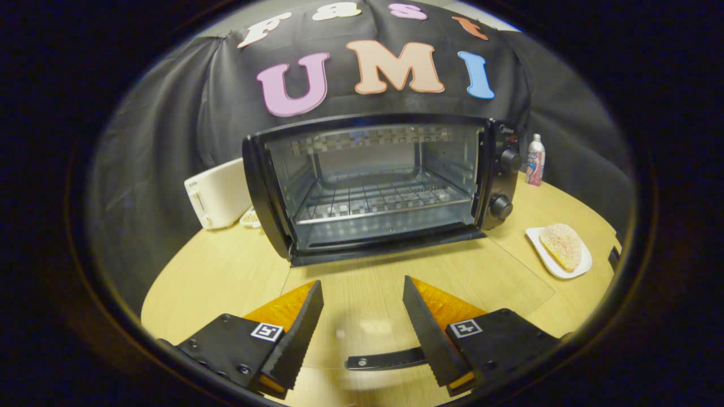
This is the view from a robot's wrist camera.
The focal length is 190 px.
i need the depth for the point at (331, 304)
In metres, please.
around 0.179m
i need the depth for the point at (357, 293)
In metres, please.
around 0.193m
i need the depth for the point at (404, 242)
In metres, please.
around 0.233m
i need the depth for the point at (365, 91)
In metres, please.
around 0.539m
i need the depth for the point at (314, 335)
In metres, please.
around 0.141m
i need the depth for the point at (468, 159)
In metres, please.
around 0.232m
